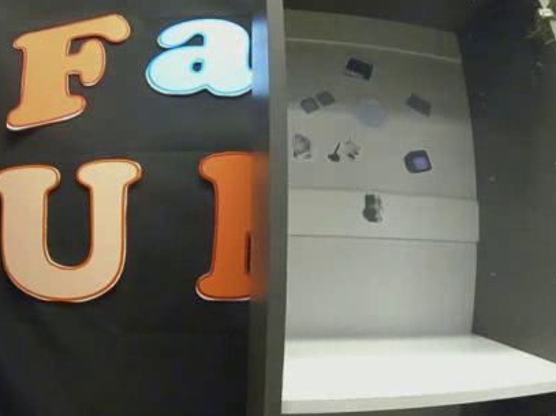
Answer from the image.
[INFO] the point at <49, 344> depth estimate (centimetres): 74.9
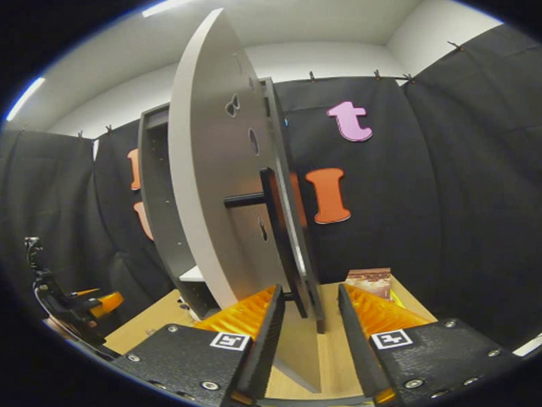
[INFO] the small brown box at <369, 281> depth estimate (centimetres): 63.0
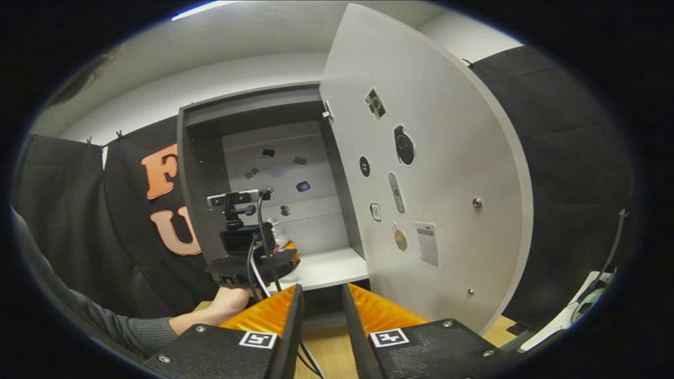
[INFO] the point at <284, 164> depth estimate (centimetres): 75.9
